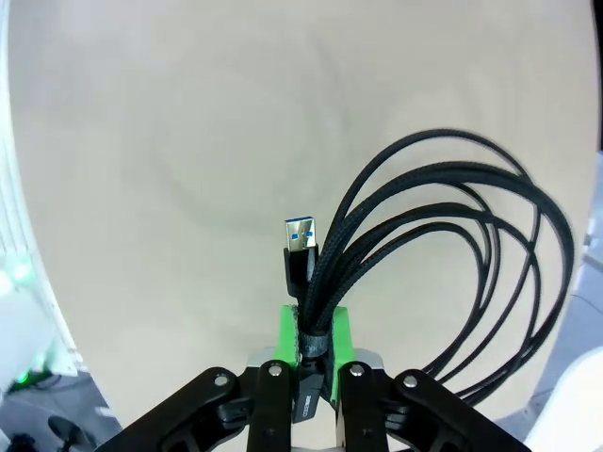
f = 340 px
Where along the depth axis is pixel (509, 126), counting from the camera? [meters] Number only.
0.254

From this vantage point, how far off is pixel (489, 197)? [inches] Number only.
10.9

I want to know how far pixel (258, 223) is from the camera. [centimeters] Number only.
27.0

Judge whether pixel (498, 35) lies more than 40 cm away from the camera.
No

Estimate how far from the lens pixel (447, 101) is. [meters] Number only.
0.244

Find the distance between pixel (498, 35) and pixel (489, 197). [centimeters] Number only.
14.8

